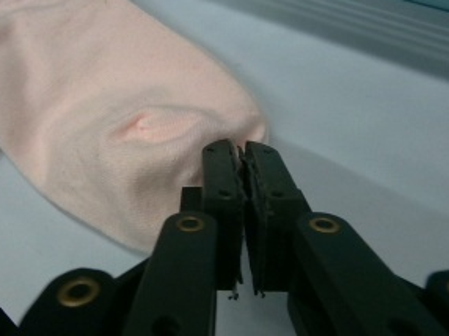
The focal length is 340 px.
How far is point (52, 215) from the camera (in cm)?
12.4
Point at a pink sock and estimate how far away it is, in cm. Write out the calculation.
Location: (88, 107)
Edge pixels: (29, 179), (144, 12)
Size in the image = √((144 − 29)² + (179 − 12)²) = 203 px
Real size ≈ 8.1 cm
Depth = focal length × real size / size in the image = 340 × 8.1 / 203 = 13.6 cm
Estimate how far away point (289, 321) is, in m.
0.094
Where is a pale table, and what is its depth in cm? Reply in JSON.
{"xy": [386, 140], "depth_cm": 10.9}
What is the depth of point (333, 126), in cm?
11.5
